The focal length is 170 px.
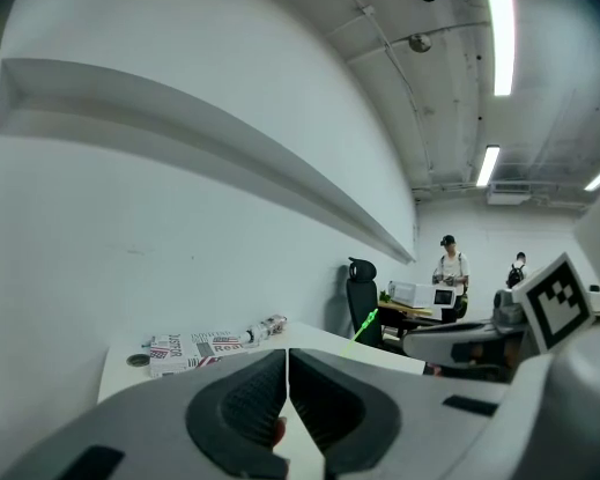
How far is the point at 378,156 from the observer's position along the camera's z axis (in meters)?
1.708

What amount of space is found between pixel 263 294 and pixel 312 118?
90.6 cm

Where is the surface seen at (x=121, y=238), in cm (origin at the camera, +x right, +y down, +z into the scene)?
(-50.1, -1.8, 35.5)

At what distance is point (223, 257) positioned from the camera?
1.971ft

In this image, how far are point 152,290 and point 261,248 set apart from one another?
1.480ft

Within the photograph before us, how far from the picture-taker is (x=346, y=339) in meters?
0.646

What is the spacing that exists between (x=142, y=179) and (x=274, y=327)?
703 mm

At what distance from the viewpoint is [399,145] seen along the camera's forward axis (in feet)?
8.666

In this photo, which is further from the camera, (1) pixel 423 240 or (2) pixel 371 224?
(1) pixel 423 240

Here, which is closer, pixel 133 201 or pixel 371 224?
pixel 133 201

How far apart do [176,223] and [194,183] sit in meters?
0.160

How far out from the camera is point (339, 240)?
4.188ft

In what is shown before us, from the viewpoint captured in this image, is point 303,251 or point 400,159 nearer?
point 303,251

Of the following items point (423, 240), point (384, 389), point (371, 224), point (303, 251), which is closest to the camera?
point (384, 389)

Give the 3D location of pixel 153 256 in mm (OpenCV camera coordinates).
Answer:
(-439, 39, 419)

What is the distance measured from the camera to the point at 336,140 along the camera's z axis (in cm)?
100.3

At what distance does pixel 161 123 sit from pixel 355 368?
78.2cm

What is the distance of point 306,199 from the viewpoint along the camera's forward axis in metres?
1.012

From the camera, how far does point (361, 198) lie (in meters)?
1.207

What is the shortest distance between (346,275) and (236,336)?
1016 mm

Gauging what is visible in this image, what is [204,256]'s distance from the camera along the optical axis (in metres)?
0.546

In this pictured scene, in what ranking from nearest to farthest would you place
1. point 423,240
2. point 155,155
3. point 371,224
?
point 155,155
point 371,224
point 423,240

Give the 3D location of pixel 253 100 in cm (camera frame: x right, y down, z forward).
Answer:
(-15.8, -52.2, 54.8)
